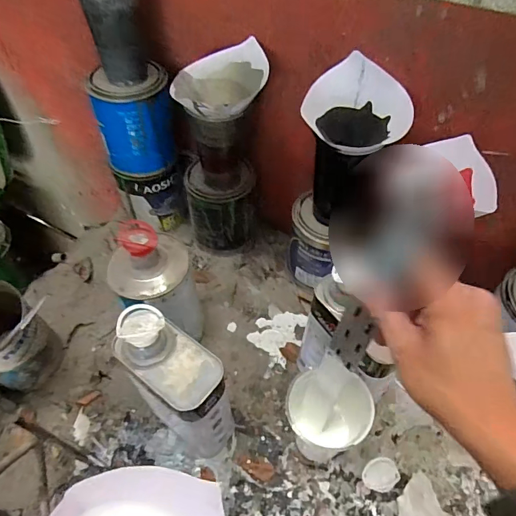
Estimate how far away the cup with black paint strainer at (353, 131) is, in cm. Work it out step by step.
Edges: (411, 97), (313, 208)
True size ≈ 18.2 cm
Apparent size = √((411 − 313)² + (208 − 97)²) = 148 px
Focal length ≈ 430 px
Distance from the camera = focal length × true size ÷ apparent size = 430 × 18.2 ÷ 148 = 52.9 cm
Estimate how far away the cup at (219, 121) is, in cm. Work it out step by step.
Edges: (223, 48), (223, 189)
True size ≈ 18.3 cm
Apparent size = 189 − 48 = 141 px
Distance from the camera = focal length × true size ÷ apparent size = 430 × 18.3 ÷ 141 = 55.8 cm
